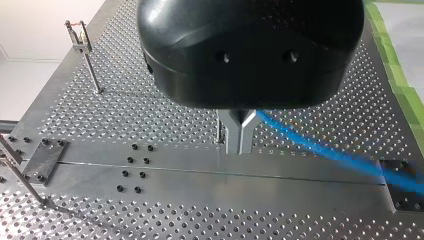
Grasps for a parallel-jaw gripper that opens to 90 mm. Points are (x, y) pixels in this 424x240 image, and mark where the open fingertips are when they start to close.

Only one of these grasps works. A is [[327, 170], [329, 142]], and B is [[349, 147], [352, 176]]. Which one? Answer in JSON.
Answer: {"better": "A", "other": "misses"}

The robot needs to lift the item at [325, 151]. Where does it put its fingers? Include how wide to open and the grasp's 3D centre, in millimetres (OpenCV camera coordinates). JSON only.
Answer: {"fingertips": [[327, 164], [331, 148]], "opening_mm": 41, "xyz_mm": [207, 53, 550]}

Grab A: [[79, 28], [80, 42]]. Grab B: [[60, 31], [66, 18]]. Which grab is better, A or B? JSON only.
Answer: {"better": "A", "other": "misses"}

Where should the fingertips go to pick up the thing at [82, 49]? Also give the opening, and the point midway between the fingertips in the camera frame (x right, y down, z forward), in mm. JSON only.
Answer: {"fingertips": [[66, 38], [90, 32]], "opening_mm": 45, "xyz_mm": [-261, -176, 587]}

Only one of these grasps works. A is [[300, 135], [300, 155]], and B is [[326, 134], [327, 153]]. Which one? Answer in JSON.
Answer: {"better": "A", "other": "misses"}

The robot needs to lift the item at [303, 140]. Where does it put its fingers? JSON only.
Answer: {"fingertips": [[274, 141], [308, 136]]}

